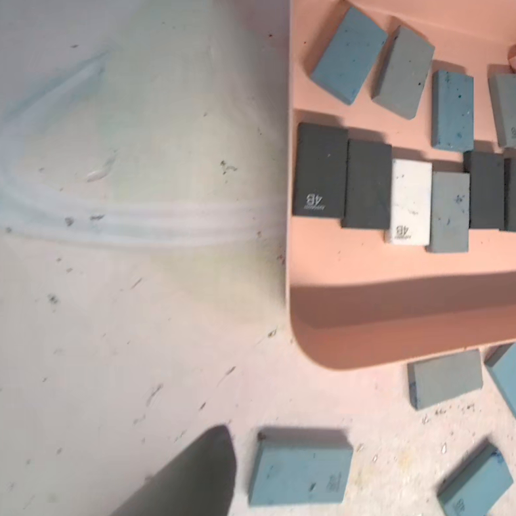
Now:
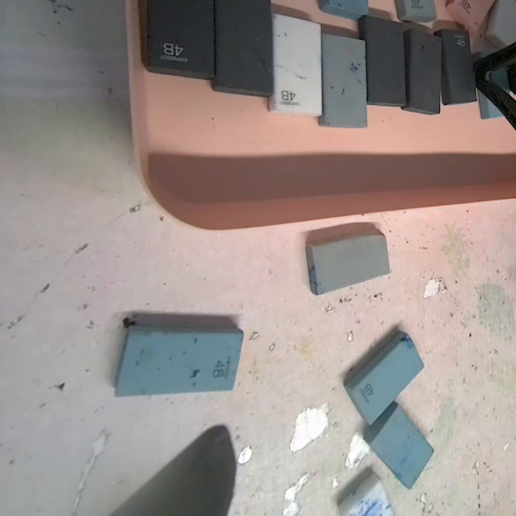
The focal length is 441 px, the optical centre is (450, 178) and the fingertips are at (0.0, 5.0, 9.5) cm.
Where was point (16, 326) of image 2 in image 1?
[180, 439]
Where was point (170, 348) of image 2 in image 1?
[294, 464]
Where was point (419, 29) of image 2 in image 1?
out of view
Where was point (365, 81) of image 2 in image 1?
[469, 210]
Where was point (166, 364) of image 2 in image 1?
[290, 478]
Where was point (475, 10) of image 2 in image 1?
out of view
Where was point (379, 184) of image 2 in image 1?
[476, 303]
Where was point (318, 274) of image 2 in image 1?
[418, 389]
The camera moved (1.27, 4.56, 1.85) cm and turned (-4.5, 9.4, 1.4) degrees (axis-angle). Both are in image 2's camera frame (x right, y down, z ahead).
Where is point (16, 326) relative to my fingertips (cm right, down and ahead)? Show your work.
Same point in image 1: (180, 439)
Lens distortion: small, but non-square pixels can throw off triangulation
Estimated depth: about 16.3 cm
Right of the camera: about -16.1 cm
Down from the camera: about 5.1 cm
Offset = (right, down, depth) - fingertips = (-16.1, 5.1, 16.3) - (0.0, 5.0, 9.5) = (-16.1, 0.1, 6.8) cm
Between the fingers? no
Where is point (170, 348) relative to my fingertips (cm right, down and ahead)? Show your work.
Same point in image 1: (294, 464)
Lens distortion: small, but non-square pixels can throw off triangulation
Estimated depth: about 18.5 cm
Right of the camera: about -11.7 cm
Down from the camera: about 6.6 cm
Offset = (right, down, depth) - fingertips = (-11.7, 6.6, 18.5) - (0.0, 5.0, 9.5) = (-11.7, 1.6, 9.0) cm
Between the fingers? no
